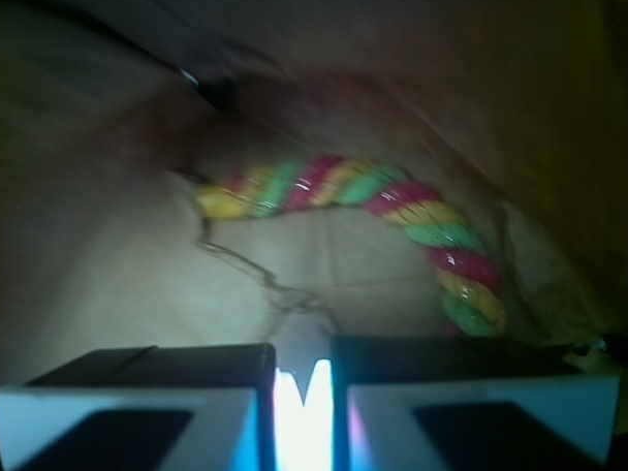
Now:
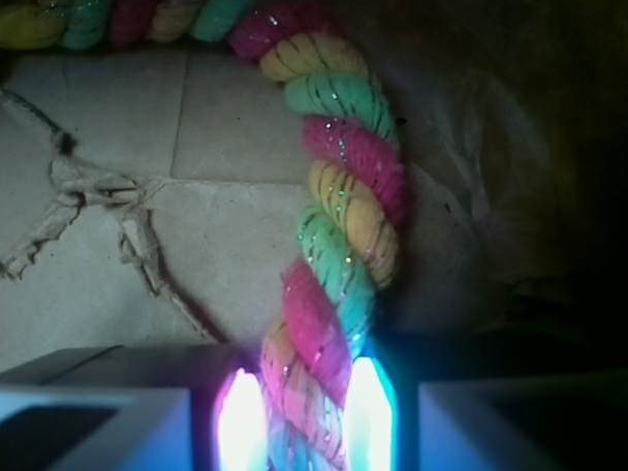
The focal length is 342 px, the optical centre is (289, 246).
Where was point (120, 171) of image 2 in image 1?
[306, 289]
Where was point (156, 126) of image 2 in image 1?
[319, 258]
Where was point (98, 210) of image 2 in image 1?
[299, 313]
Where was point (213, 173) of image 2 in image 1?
[360, 281]
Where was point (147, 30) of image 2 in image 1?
[305, 205]
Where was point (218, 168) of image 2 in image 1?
[362, 279]
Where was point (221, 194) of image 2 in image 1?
[368, 293]
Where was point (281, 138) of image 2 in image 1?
[393, 256]
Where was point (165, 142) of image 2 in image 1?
[327, 267]
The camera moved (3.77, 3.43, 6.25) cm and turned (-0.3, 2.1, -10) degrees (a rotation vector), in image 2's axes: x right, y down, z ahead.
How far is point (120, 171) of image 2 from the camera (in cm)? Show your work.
In image 1: (306, 289)
Lens distortion: small
With the camera's turn undone = (306, 289) rotated by (0.3, -2.1, 10) degrees = (286, 288)
Shift in x = 286 − 120 = 166 px
Pixels from centre = 286 − 289 = -3 px
Depth = (focal length × move right − pixels from centre × move ahead) ÷ shift = (342 × 3.77 − (-3) × 6.25) ÷ 166 = (1289.34 − (-18.75)) ÷ 166 = 1308.09 ÷ 166 = 7.9 cm
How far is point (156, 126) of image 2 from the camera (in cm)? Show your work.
In image 1: (319, 258)
Lens distortion: small
With the camera's turn undone = (319, 258) rotated by (0.3, -2.1, 10) degrees = (304, 260)
Shift in x = 304 − 156 = 148 px
Pixels from centre = 304 − 289 = 15 px
Depth = (focal length × move right − pixels from centre × move ahead) ÷ shift = (342 × 3.77 − 15 × 6.25) ÷ 148 = (1289.34 − 93.75) ÷ 148 = 1195.59 ÷ 148 = 8.1 cm
